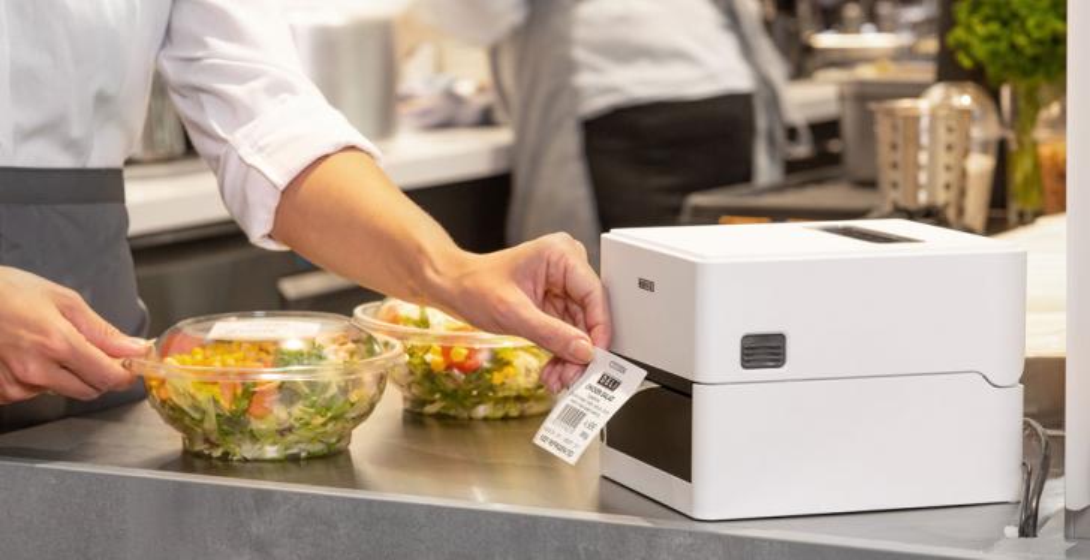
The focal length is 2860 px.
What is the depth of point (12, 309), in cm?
187.4
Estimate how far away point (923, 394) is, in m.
1.738
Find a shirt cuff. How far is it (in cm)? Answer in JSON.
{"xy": [280, 159], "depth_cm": 211.8}
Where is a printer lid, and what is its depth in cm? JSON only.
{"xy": [806, 238], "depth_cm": 176.1}
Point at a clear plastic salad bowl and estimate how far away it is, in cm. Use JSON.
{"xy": [268, 384], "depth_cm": 187.8}
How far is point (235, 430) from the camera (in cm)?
187.8
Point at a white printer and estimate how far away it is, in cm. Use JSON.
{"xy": [816, 367], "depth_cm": 171.5}
